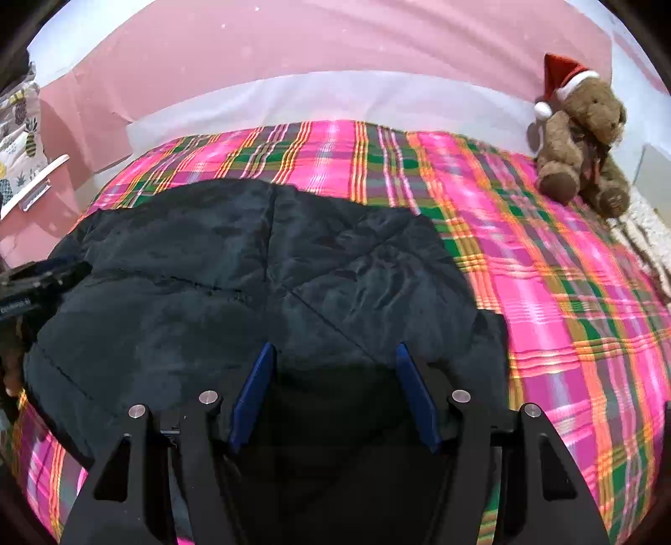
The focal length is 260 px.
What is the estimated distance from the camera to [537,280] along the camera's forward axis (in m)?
0.254

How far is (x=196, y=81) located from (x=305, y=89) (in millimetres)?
354

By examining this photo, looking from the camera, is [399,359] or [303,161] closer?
[399,359]

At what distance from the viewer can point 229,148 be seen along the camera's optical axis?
0.528 meters

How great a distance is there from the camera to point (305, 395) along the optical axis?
0.109 meters

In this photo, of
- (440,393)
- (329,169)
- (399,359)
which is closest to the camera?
(440,393)

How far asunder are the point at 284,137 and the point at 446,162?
1.252 ft

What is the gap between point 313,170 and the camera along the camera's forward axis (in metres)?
0.437

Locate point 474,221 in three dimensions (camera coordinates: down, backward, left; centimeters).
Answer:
(-8.9, -33.3, -20.7)

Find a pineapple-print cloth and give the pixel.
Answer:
(21, 126)

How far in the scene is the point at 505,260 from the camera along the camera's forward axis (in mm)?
275

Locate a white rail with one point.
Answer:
[34, 180]

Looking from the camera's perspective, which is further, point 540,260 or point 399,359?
point 540,260

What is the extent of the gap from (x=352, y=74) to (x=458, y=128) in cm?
32.4

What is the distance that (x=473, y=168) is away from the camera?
18.41 inches

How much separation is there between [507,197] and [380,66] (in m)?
0.451

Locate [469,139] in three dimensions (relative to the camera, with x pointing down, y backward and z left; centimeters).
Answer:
(-39.1, -56.0, -37.4)

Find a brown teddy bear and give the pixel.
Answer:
[583, 147]

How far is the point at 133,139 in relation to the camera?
64.9cm

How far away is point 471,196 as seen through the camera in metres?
0.393
